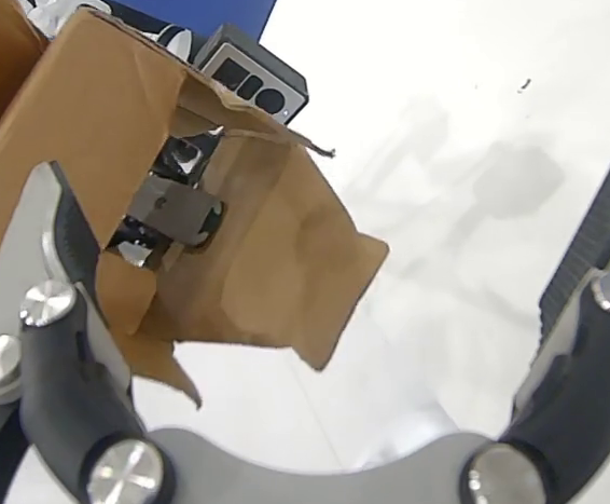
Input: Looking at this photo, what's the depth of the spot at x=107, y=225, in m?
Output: Approximately 0.160 m
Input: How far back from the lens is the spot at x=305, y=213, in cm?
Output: Approximately 19.1 cm
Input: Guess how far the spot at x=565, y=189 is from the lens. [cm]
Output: Approximately 30.3 cm
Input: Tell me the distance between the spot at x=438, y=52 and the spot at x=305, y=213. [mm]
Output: Approximately 282 mm
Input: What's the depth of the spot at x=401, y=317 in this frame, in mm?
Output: Approximately 395 mm
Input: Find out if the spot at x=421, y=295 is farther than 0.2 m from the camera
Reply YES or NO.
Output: YES
